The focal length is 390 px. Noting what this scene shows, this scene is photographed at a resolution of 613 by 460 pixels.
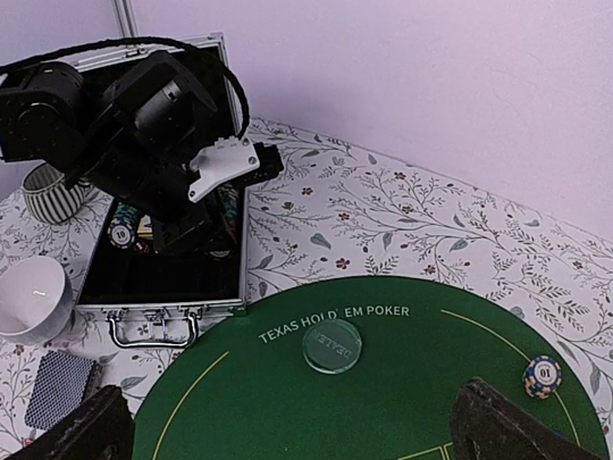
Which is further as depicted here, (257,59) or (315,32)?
(257,59)

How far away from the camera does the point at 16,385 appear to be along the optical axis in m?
0.34

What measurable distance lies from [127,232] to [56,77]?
278mm

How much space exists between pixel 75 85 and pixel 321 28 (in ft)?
1.28

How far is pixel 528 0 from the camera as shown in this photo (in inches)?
13.50

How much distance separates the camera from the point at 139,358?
38.0 cm

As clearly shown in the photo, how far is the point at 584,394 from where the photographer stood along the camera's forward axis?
317 mm

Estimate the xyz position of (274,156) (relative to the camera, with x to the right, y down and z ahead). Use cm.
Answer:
(-3.1, -7.0, 36.4)

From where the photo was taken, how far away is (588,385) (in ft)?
1.06

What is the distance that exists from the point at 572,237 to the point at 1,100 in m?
0.66

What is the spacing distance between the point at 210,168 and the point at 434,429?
1.066ft

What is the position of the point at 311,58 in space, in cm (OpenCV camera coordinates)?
(1.0, -26.9, 56.9)

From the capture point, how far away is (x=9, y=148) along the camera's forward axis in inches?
8.77

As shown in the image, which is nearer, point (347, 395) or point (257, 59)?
point (347, 395)

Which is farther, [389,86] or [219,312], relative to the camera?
[389,86]

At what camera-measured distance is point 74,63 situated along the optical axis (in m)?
0.38

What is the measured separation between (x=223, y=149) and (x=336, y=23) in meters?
0.29

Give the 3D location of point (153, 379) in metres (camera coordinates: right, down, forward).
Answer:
(-0.157, 0.158, 0.363)

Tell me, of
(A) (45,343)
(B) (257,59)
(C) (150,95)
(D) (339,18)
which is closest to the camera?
(C) (150,95)

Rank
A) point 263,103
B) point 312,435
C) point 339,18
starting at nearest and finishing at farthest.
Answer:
1. point 312,435
2. point 339,18
3. point 263,103

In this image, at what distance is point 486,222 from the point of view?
1.650ft

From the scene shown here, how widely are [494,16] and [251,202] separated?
1.350 feet

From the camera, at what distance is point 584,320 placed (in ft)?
1.25
